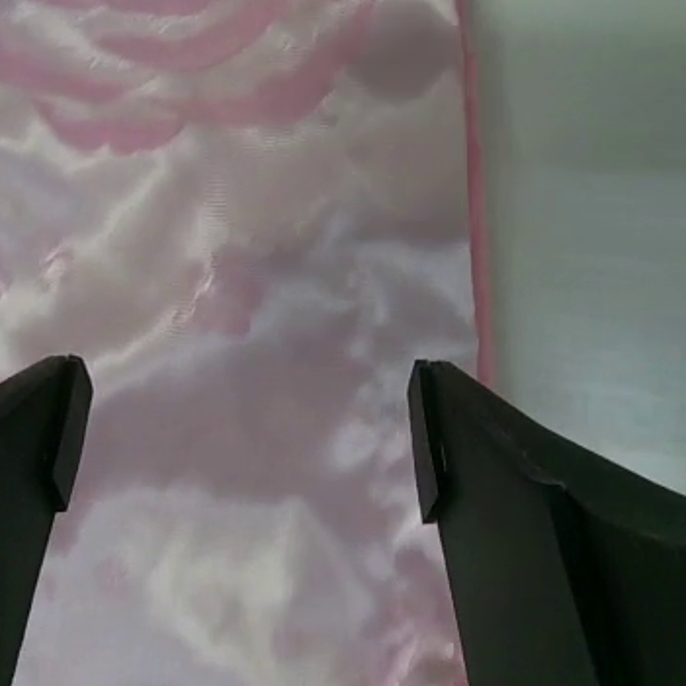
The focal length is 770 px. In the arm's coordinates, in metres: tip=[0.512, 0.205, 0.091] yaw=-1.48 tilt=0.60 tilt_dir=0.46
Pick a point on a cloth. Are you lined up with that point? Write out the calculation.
Cloth: pixel (122, 108)
Spot straight below the gripper: (316, 271)
Error right in the picture ≈ -0.053 m
Error up in the picture ≈ 0.044 m
Picture right, in the arm's axes = (cos(yaw), sin(yaw)) = (cos(-1.48), sin(-1.48)) = (0.091, -0.996)
Picture up, in the arm's axes = (-sin(yaw), cos(yaw)) = (0.996, 0.091)
Move = error right × picture right + error up × picture up = -0.053 × (0.091, -0.996) + 0.044 × (0.996, 0.091) = (0.039, 0.057) m
Target = tip + move = (0.512, 0.205) + (0.039, 0.057) = (0.551, 0.262) m
Length of the move = √(0.039² + 0.057²) = 0.069 m
Lined up (within 0.02 m)? 0.069 ≥ 0.02, so no
